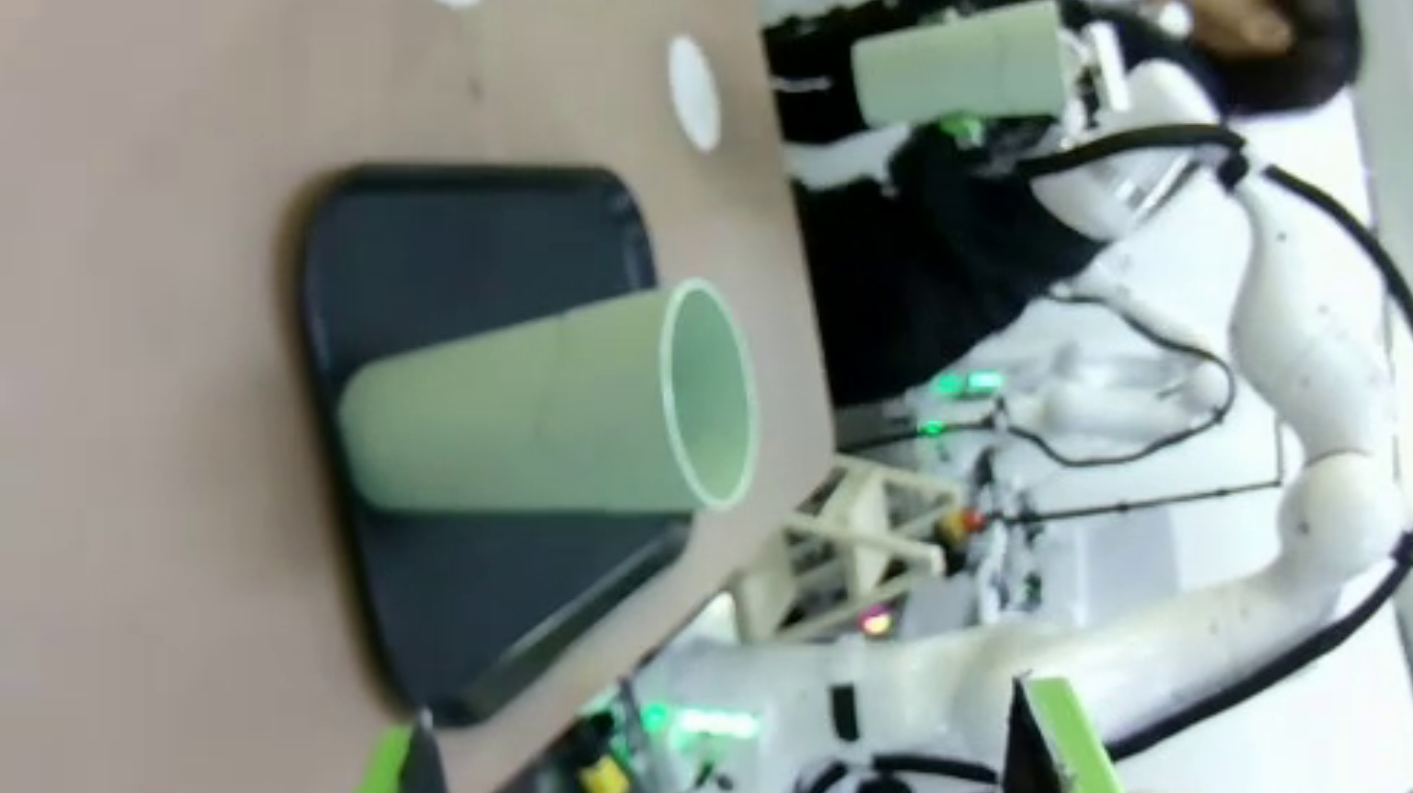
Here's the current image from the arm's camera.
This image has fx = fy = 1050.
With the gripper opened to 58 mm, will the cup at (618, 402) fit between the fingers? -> no
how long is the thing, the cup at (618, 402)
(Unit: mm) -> Looks like 173 mm.
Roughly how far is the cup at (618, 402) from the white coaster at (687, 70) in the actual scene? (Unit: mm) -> Best guess: 558 mm.
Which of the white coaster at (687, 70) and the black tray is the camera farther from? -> I'd go with the white coaster.
